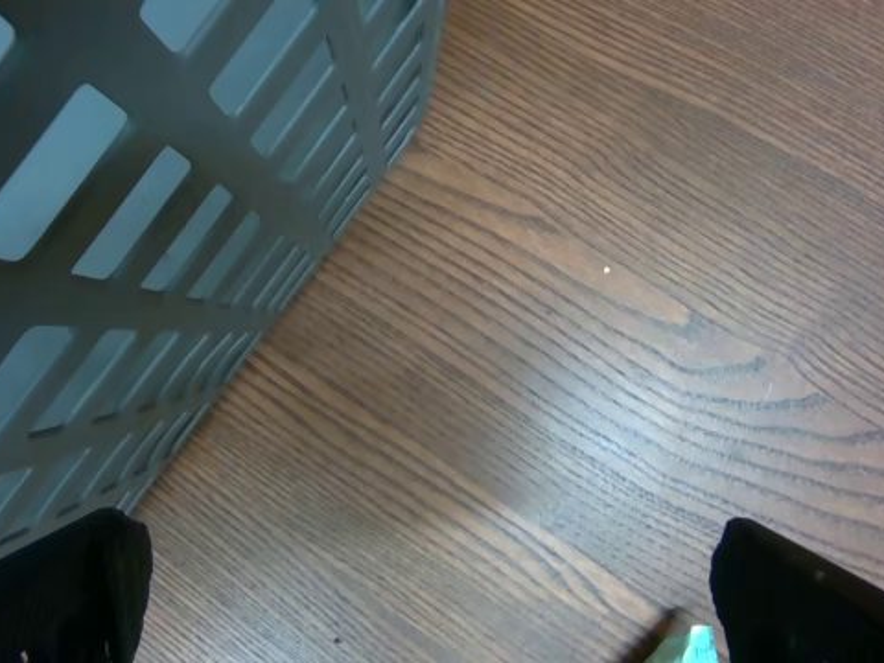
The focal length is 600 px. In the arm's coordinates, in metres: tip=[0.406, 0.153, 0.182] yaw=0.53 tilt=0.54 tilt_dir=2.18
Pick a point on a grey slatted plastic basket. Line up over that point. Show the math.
Grey slatted plastic basket: at (146, 174)
Spot straight below the gripper: (440, 439)
Error right in the picture ~ -0.053 m
Error up in the picture ~ 0.064 m
Picture right, in the arm's axes = (cos(yaw), sin(yaw)) = (cos(0.53), sin(0.53)) = (0.863, 0.506)
Picture up, in the arm's axes = (-sin(yaw), cos(yaw)) = (-0.506, 0.863)
Move = error right * picture right + error up * picture up = -0.053 * (0.863, 0.506) + 0.064 * (-0.506, 0.863) = (-0.078, 0.028) m
Goal = tip + move = (0.406, 0.153) + (-0.078, 0.028) = (0.328, 0.181) m
Distance to move = sqrt((-0.078)**2 + 0.028**2) = 0.083 m
Lined up before the move (within 0.02 m)? 0.083 >= 0.02, so no
